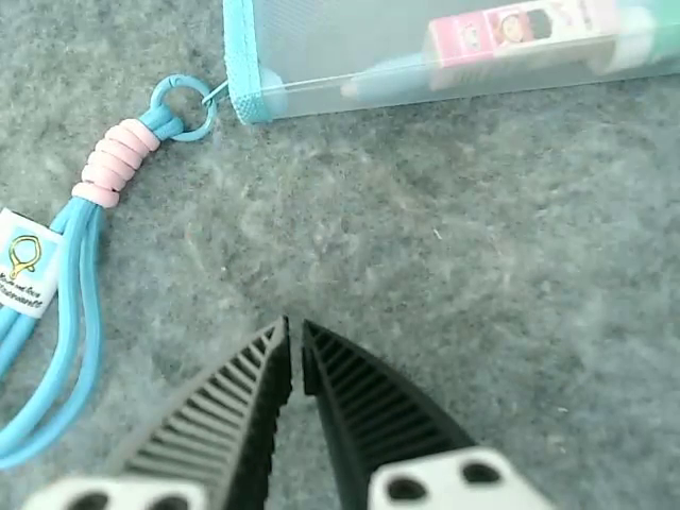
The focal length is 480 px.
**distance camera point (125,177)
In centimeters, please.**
roughly 17.0 cm

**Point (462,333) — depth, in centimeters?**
roughly 15.0 cm

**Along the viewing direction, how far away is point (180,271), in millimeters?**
roughly 164 mm

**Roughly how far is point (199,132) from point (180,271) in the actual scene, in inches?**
roughly 2.1 in

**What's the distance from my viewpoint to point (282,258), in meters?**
roughly 0.161 m

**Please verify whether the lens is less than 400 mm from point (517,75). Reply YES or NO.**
YES

